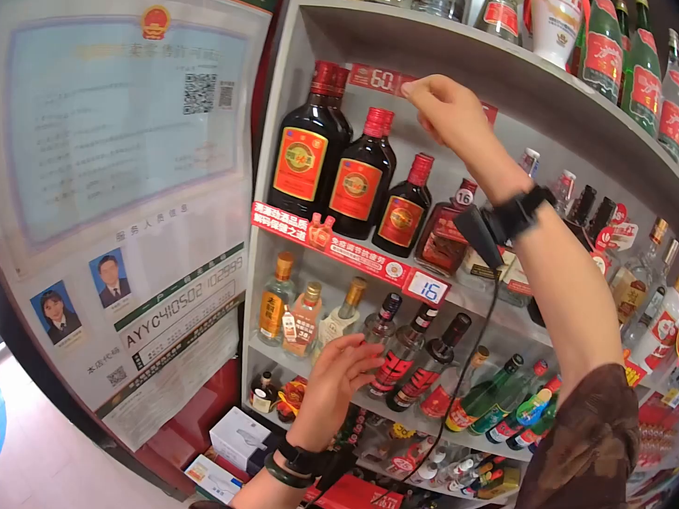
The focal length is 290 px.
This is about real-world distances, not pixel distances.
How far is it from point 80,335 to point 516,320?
617mm

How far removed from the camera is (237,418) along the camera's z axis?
0.781 m

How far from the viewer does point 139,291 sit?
0.301m

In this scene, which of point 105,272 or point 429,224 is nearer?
point 105,272

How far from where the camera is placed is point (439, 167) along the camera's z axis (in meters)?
0.600

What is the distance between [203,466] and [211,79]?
1.100m

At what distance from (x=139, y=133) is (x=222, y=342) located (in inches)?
21.80

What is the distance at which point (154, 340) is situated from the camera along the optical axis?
0.351 metres

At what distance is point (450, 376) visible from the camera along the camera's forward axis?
1.705 feet

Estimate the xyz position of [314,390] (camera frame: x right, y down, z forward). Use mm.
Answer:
(-29, 174, 337)

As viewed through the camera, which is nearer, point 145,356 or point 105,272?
point 105,272

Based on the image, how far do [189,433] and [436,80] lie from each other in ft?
3.940

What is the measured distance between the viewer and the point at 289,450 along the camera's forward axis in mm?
301

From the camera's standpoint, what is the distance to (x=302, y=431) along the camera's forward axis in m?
0.310

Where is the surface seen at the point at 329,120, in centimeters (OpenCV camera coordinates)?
(-1.2, -20.2, 40.1)

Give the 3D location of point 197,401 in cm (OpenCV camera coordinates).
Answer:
(-49.5, 53.2, 83.2)

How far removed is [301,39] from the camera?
0.346 m

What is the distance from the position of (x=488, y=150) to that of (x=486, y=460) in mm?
983

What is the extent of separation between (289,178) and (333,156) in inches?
2.97

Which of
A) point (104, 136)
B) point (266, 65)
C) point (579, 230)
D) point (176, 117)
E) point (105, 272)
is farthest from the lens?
point (266, 65)

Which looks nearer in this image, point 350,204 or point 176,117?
point 176,117

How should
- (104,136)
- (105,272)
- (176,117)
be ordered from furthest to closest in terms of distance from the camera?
(176,117) → (105,272) → (104,136)

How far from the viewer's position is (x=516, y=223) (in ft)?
0.735
